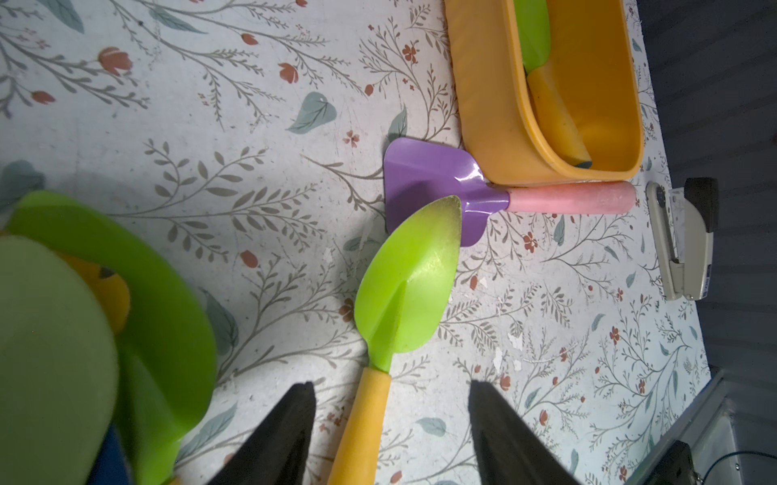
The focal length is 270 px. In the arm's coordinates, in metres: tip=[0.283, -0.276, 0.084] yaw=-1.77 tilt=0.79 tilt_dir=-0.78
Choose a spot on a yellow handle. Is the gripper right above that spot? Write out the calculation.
Yellow handle: at (354, 467)
Where the gripper would land: (328, 357)
Error right in the picture: about 0.009 m
Error up in the picture: about -0.047 m
Picture right, in the arm's axes = (cos(yaw), sin(yaw)) = (cos(-1.77), sin(-1.77)) = (-0.198, -0.980)
Picture up, in the arm's axes = (-sin(yaw), cos(yaw)) = (0.980, -0.198)
Move = error right * picture right + error up * picture up = 0.009 * (-0.198, -0.980) + (-0.047) * (0.980, -0.198) = (-0.048, 0.000) m
Target = tip + move = (0.283, -0.276) + (-0.048, 0.000) = (0.235, -0.276) m
Distance to move = sqrt((-0.048)^2 + 0.000^2) = 0.048 m
Lined up (within 0.02 m)? 0.048 >= 0.02, so no
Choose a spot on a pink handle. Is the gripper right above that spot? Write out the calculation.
Pink handle: at (589, 197)
Where the gripper would land: (328, 357)
Error right in the picture: about 0.181 m
Error up in the picture: about 0.100 m
Picture right, in the arm's axes = (cos(yaw), sin(yaw)) = (cos(-1.77), sin(-1.77)) = (-0.198, -0.980)
Picture up, in the arm's axes = (-sin(yaw), cos(yaw)) = (0.980, -0.198)
Move = error right * picture right + error up * picture up = 0.181 * (-0.198, -0.980) + 0.100 * (0.980, -0.198) = (0.062, -0.197) m
Target = tip + move = (0.283, -0.276) + (0.062, -0.197) = (0.345, -0.473) m
Distance to move = sqrt(0.062^2 + (-0.197)^2) = 0.207 m
Lined up (within 0.02 m)? 0.207 >= 0.02, so no
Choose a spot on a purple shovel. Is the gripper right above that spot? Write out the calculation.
Purple shovel: at (430, 172)
Where the gripper would land: (328, 357)
Error right in the picture: about 0.066 m
Error up in the picture: about 0.112 m
Picture right, in the arm's axes = (cos(yaw), sin(yaw)) = (cos(-1.77), sin(-1.77)) = (-0.198, -0.980)
Picture up, in the arm's axes = (-sin(yaw), cos(yaw)) = (0.980, -0.198)
Move = error right * picture right + error up * picture up = 0.066 * (-0.198, -0.980) + 0.112 * (0.980, -0.198) = (0.097, -0.087) m
Target = tip + move = (0.283, -0.276) + (0.097, -0.087) = (0.380, -0.363) m
Distance to move = sqrt(0.097^2 + (-0.087)^2) = 0.130 m
Lined up (within 0.02 m)? 0.130 >= 0.02, so no
